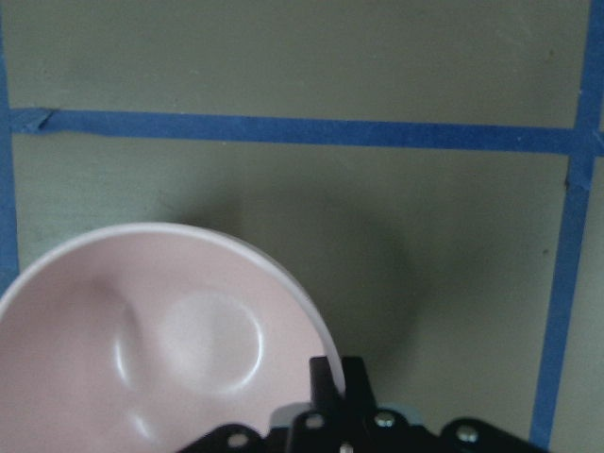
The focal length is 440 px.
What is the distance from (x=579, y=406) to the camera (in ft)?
0.642

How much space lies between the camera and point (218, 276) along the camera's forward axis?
178 millimetres

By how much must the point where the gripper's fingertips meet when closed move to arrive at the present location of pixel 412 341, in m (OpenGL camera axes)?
(0.036, 0.008, -0.031)

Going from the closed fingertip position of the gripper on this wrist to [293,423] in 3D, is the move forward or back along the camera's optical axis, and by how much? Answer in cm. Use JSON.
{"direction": "back", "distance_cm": 4.8}

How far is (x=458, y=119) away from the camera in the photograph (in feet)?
0.574

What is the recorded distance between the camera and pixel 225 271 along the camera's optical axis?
17.4 centimetres

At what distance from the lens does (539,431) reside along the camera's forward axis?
7.80 inches

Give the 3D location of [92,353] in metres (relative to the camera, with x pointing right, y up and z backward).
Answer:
(-0.084, -0.050, -0.175)

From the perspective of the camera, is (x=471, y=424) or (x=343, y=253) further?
(x=343, y=253)

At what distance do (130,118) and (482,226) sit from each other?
0.151 metres

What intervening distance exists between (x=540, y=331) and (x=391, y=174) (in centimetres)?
9.6

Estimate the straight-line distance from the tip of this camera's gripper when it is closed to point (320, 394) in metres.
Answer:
0.031

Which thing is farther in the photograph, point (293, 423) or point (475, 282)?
point (475, 282)

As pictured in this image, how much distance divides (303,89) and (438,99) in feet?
0.176

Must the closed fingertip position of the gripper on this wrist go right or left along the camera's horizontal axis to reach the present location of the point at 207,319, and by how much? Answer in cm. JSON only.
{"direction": "left", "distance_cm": 5.3}

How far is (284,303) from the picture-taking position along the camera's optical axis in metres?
0.175

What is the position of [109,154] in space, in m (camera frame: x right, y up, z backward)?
(-0.079, 0.030, -0.179)

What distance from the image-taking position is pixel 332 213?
0.597 ft

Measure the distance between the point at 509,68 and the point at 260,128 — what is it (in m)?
0.101

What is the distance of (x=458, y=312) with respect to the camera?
18.9 centimetres

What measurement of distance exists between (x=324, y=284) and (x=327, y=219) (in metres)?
0.028

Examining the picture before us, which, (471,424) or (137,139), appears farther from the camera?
(137,139)

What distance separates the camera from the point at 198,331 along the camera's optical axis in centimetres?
18.7

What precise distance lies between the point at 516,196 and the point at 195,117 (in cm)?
13.5

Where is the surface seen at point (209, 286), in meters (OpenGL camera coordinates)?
(-0.039, -0.024, -0.182)
